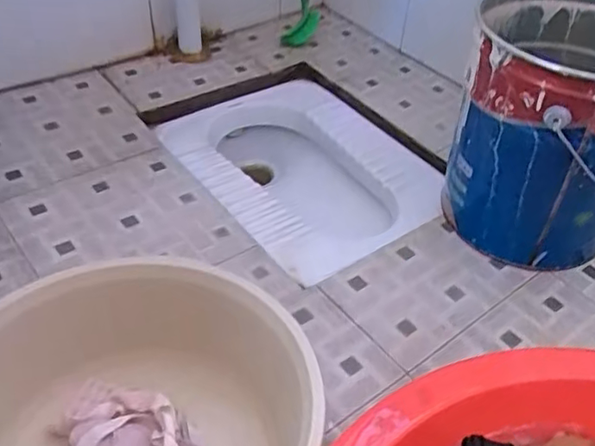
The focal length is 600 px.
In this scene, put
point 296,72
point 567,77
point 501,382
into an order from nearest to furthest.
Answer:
1. point 501,382
2. point 567,77
3. point 296,72

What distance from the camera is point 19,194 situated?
97.9 cm

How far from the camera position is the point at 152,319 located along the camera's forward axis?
2.322ft

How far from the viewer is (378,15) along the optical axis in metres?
1.355

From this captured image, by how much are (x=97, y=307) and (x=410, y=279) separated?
42.6 centimetres

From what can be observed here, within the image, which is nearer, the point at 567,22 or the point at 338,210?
the point at 567,22

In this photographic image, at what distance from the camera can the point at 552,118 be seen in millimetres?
694

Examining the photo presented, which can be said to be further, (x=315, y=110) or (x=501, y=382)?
(x=315, y=110)

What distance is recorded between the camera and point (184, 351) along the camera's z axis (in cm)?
73.3

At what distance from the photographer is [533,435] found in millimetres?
581

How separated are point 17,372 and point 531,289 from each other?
0.677 metres

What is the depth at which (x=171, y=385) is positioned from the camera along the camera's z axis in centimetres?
74.8

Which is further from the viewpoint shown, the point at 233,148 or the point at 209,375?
the point at 233,148

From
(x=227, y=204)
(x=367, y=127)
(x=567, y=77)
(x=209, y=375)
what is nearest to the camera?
(x=567, y=77)

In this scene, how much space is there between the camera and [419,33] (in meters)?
1.342

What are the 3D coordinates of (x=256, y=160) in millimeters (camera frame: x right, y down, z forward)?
(-89, -135, 1303)

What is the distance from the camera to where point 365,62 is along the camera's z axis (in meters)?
1.304

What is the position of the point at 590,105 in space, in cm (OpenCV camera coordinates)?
(33.9, -13.6, 67.0)

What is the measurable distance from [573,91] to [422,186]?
0.398 m

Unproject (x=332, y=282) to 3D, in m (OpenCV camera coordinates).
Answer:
(0.051, 0.086, 0.854)

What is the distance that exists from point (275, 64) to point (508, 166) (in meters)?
0.690

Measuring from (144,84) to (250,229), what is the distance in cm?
46.5

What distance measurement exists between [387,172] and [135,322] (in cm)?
56.9
